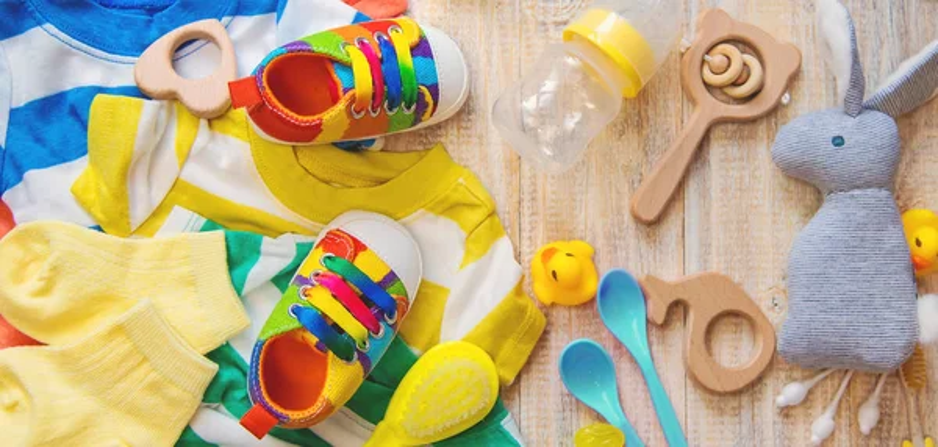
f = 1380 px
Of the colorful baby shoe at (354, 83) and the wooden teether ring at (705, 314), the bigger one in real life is the colorful baby shoe.
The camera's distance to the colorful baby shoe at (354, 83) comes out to 27.2 inches.
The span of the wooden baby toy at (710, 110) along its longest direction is 4.7 inches.
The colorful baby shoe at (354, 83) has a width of 2.2 inches.
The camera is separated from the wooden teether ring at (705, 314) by 28.5 inches.
